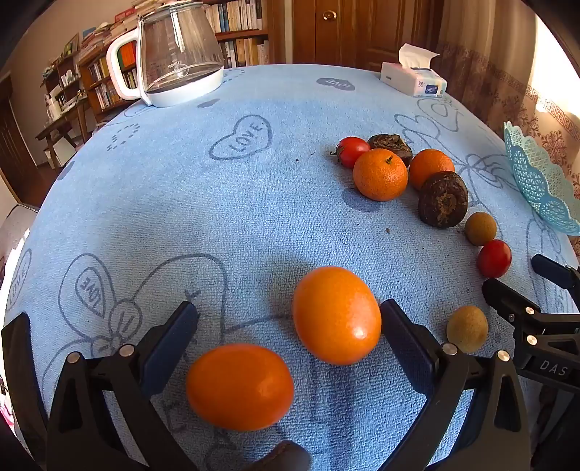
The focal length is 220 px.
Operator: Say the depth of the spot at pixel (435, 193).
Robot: 0.124 m.
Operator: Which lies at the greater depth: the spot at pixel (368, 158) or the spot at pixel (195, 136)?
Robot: The spot at pixel (195, 136).
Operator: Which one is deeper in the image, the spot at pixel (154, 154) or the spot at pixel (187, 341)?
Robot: The spot at pixel (154, 154).
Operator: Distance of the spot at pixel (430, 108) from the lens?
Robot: 0.272 m.
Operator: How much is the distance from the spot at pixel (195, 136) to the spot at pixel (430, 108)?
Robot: 0.363 m.
